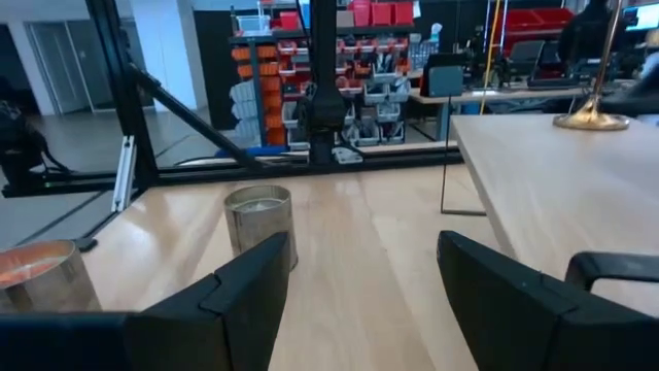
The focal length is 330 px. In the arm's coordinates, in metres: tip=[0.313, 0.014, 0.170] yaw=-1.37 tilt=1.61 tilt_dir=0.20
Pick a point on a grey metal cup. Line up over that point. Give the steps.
Grey metal cup: at (257, 205)
Going straight down, the gripper lands: below the image
Error right in the image ≈ -0.099 m
Error up in the image ≈ 0.258 m
Image right, in the arm's axes = (cos(yaw), sin(yaw)) = (cos(-1.37), sin(-1.37)) = (0.199, -0.980)
Image up, in the arm's axes = (-sin(yaw), cos(yaw)) = (0.980, 0.199)
Move = error right × image right + error up × image up = -0.099 × (0.199, -0.980) + 0.258 × (0.980, 0.199) = (0.233, 0.148) m
New position = tip + move = (0.313, 0.014) + (0.233, 0.148) = (0.546, 0.162) m
Distance to move = √(0.233² + 0.148²) = 0.276 m
Lined up already (within 0.02 m)? 0.276 ≥ 0.02, so no
